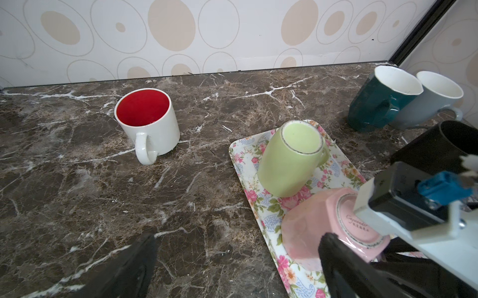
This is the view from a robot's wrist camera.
Input: Is the pink mug seen at (310, 227) within 2 inches of the gripper's line of approach?
Output: No
Input: What's the left-right separation from the fingertips to the green mug seen at (289, 160) (inches)? A rough figure will do.
Output: 3 inches right
